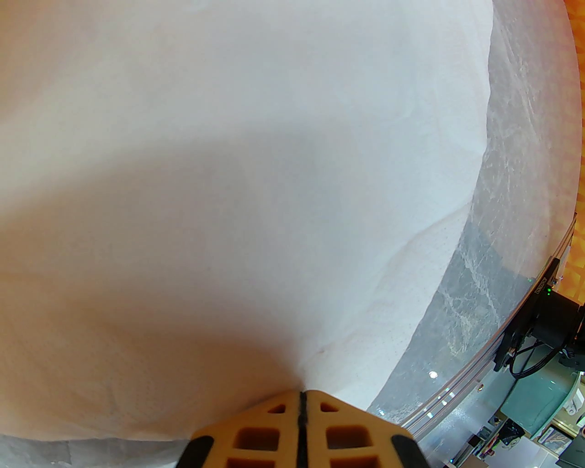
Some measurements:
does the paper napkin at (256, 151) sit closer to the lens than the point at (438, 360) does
yes
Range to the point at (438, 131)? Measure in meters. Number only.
0.083
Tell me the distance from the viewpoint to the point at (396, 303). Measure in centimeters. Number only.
10.1
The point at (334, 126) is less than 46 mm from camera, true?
no
